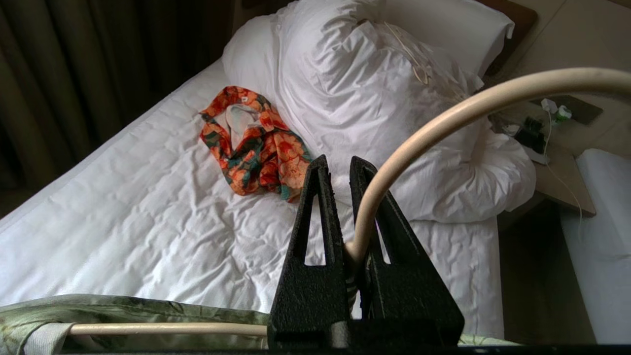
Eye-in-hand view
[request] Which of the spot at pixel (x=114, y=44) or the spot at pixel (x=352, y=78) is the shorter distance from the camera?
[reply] The closer one is the spot at pixel (x=352, y=78).
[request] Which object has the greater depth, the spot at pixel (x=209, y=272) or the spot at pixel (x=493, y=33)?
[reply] I think the spot at pixel (x=493, y=33).
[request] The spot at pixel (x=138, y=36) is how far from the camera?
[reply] Depth: 154.1 centimeters.
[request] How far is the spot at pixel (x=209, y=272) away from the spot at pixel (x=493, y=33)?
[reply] Roughly 115.9 centimeters in a straight line.
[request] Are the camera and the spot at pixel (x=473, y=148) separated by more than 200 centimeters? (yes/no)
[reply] no
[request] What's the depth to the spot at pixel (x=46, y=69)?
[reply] I'd estimate 123.3 centimeters.
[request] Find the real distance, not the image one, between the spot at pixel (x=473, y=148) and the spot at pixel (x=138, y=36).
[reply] ~158.3 centimeters
